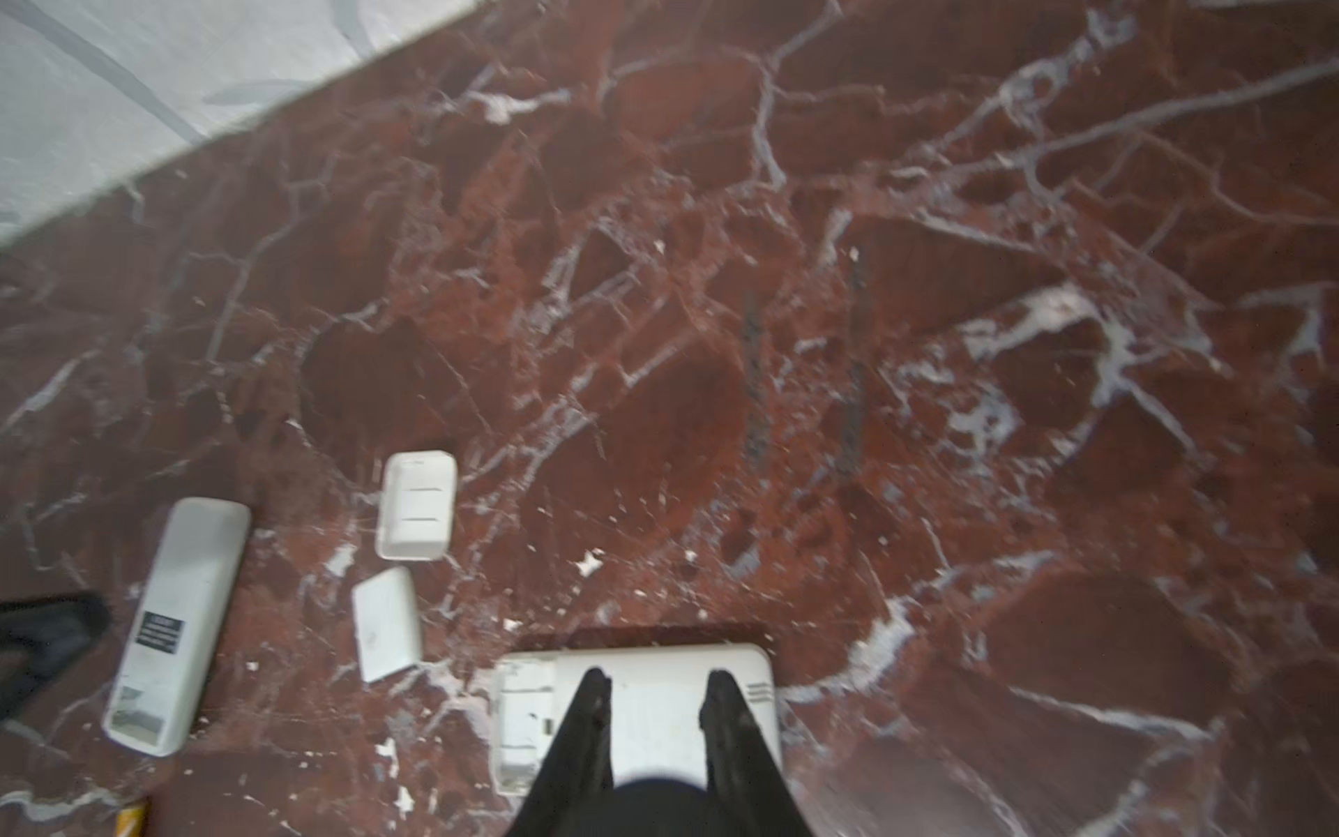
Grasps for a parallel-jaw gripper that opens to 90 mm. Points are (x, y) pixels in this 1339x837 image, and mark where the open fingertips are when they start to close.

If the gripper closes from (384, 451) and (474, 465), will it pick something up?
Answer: No

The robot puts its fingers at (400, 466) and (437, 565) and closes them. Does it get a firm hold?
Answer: No

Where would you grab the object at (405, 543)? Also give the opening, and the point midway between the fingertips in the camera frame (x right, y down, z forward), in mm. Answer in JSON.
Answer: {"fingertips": [[374, 492], [465, 506]], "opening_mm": 65, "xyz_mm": [-133, 41, 269]}

